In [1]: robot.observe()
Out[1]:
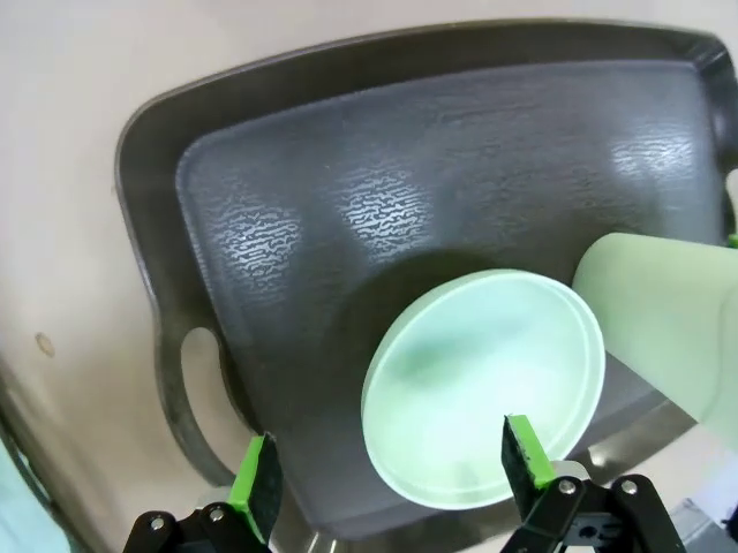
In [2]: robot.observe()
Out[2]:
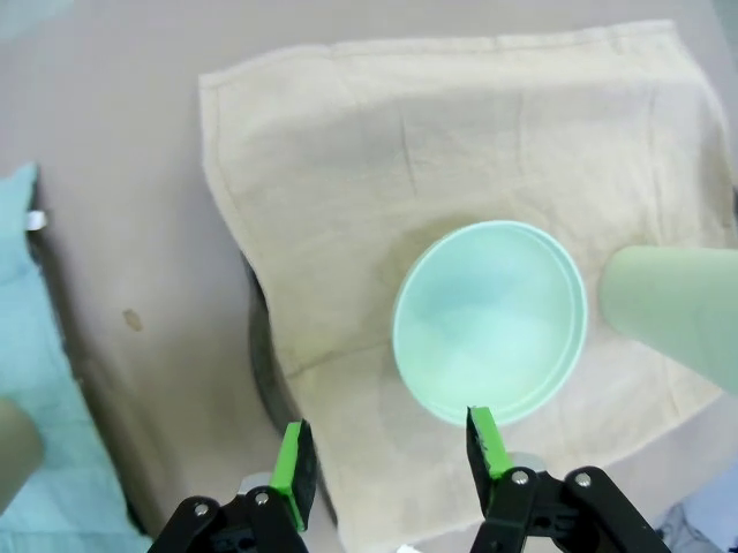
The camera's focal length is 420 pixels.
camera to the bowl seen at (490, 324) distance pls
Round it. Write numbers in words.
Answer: Twenty-four centimetres.
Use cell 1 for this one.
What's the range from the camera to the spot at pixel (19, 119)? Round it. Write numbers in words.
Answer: Thirteen centimetres.
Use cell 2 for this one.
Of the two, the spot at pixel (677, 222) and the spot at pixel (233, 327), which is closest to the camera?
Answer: The spot at pixel (233, 327).
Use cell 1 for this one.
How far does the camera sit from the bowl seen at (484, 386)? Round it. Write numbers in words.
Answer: Nineteen centimetres.
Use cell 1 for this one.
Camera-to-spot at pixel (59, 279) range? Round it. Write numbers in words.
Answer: Sixteen centimetres.
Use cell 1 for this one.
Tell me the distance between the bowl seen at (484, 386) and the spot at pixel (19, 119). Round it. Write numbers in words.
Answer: Twenty-six centimetres.
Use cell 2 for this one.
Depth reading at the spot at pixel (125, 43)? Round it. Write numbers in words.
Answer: Twenty centimetres.
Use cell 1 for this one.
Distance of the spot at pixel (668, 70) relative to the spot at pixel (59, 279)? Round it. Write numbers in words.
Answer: Thirty-nine centimetres.
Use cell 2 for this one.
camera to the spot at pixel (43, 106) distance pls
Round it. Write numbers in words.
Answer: Nineteen centimetres.
